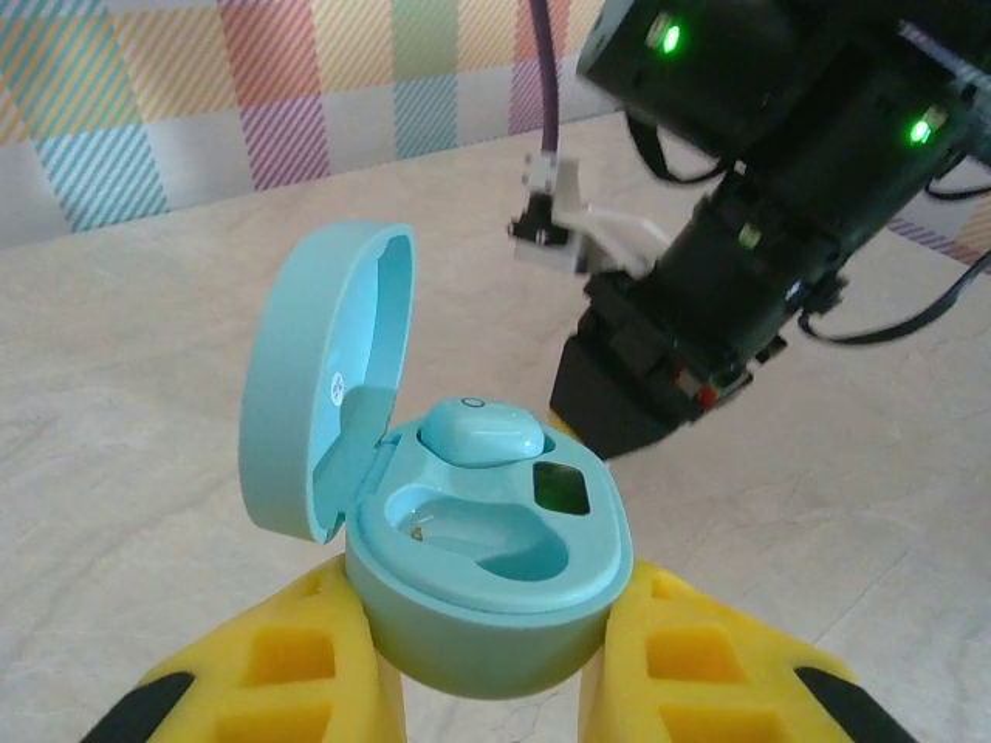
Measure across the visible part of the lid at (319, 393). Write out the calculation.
Physical size ≈ 4.0 cm
Edges: (290, 534), (356, 222)
Size in the image = √((356 - 290)² + (534 - 222)²) = 319 px
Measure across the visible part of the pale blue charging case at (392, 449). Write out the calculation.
Physical size ≈ 5.5 cm
Edges: (269, 299), (575, 671)
Size in the image = √((575 - 269)² + (671 - 299)²) = 482 px
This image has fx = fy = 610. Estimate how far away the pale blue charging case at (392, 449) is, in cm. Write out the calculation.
Depth = focal length · physical size / size in the image = 610 · 5.5 / 482 = 7.0 cm
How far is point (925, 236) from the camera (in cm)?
70.9
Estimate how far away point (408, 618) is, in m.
0.069
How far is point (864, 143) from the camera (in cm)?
19.1
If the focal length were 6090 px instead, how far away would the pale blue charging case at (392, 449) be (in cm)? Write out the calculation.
Depth = focal length · physical size / size in the image = 6090 · 5.5 / 482 = 69.5 cm
